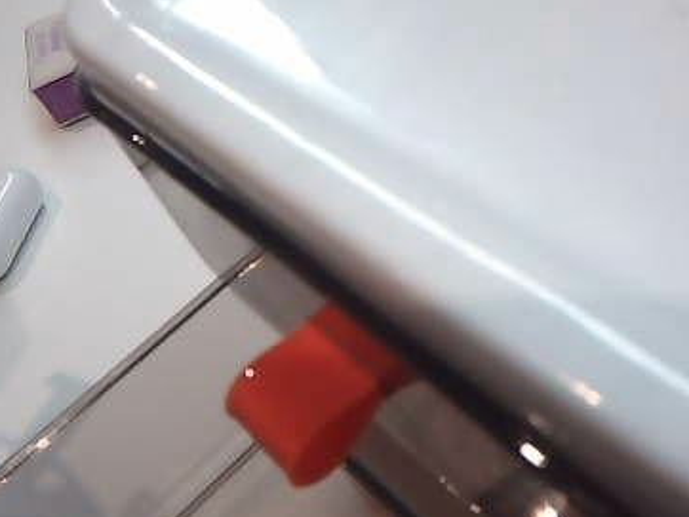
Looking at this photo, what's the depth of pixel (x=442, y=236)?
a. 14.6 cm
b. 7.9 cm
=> b.
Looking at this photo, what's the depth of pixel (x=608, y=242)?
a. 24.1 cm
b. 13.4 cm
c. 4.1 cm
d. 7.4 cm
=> d.
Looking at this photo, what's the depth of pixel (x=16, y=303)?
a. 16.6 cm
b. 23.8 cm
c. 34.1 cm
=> c.
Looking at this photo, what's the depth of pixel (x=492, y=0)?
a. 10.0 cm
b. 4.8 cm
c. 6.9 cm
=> a.
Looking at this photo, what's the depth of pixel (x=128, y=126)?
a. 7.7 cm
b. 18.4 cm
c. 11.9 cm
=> c.
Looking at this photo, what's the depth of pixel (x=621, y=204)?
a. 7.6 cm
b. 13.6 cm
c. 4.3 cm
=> a.
